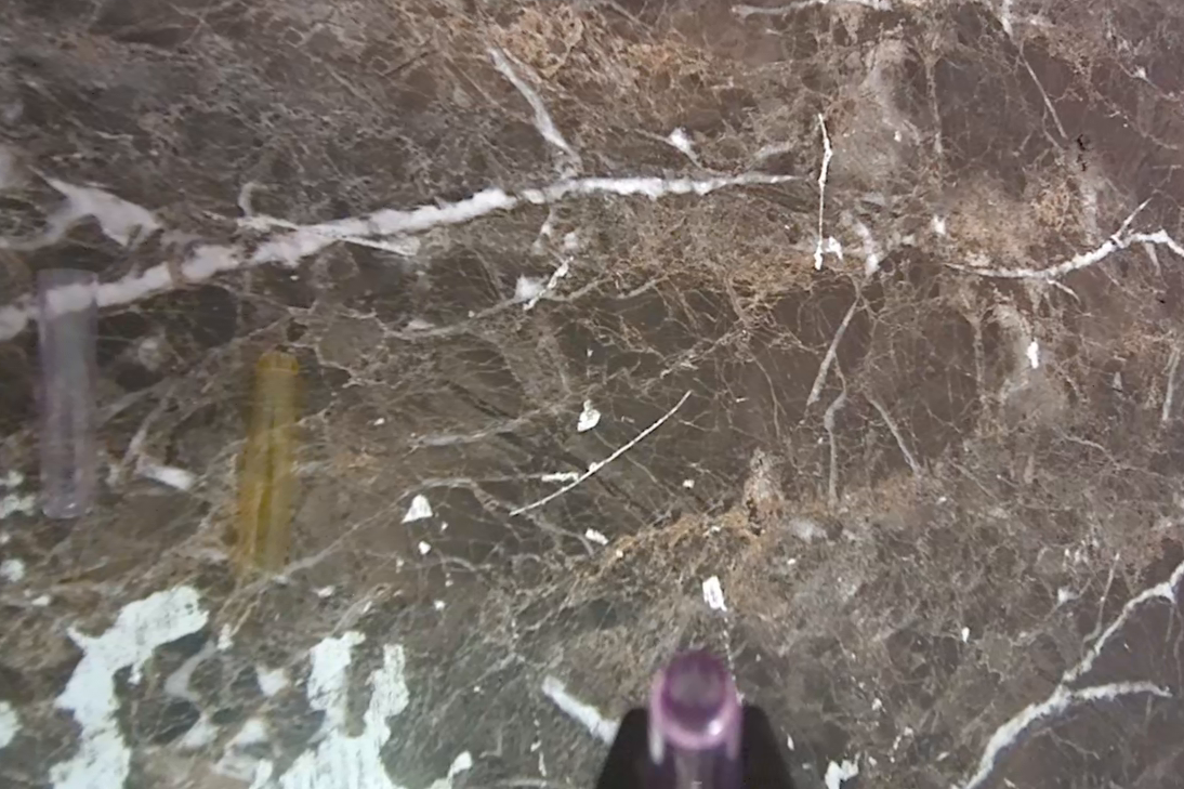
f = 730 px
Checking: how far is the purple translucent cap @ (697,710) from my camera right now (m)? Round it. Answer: Roughly 0.08 meters from the viewpoint.
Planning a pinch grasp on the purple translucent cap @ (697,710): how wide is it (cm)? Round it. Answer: roughly 1 centimeter
